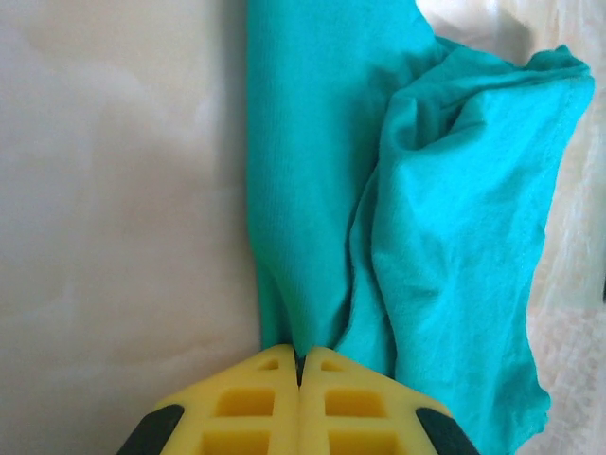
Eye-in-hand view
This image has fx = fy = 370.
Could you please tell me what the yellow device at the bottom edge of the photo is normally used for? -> It is a gripper, used for grasping and holding objects.
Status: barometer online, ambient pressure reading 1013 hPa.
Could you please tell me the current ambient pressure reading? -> 1013 hPa
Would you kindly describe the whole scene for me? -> A rumpled, folded piece of teal fabric lies on a pale, cream-coloured surface with soft mottled markings. The yellow fingers of a gripper reach in from the bottom edge, with their tips close together at the fabric.
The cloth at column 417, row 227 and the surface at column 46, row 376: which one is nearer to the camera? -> The surface at column 46, row 376
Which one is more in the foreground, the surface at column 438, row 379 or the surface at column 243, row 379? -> The surface at column 243, row 379
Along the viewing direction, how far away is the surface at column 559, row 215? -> Around 229 millimeters
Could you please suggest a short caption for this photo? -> Gripper at a folded teal cloth
